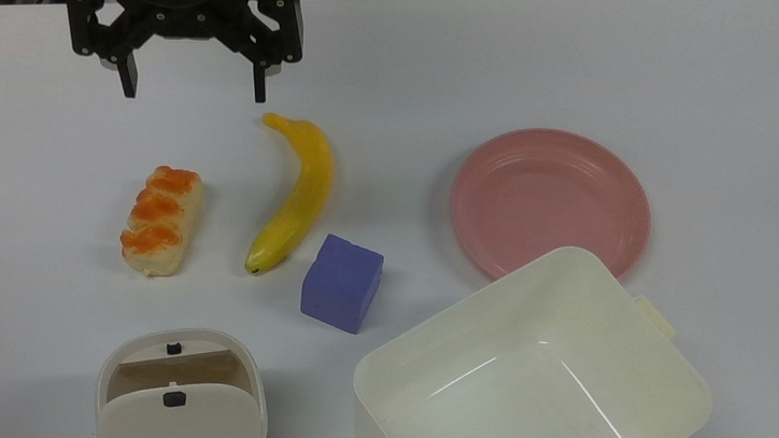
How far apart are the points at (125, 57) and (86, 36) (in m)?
0.03
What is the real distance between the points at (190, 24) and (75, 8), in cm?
7.2
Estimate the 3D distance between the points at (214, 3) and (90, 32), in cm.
8.8
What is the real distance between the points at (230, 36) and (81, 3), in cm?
9.5
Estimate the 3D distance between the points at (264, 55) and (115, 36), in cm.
10.1
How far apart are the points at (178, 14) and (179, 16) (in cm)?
0.3
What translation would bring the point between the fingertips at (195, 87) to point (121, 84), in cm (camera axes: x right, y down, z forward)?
-5.1, 0.0, -1.0
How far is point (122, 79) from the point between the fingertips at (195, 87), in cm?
5.3
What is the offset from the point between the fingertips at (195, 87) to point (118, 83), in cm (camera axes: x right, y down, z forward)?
-5.3, 0.0, -1.1
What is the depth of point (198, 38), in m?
0.62
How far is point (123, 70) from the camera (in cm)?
65.7
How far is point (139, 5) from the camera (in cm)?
60.1
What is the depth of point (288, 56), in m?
0.63
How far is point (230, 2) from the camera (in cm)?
59.5
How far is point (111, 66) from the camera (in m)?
0.66
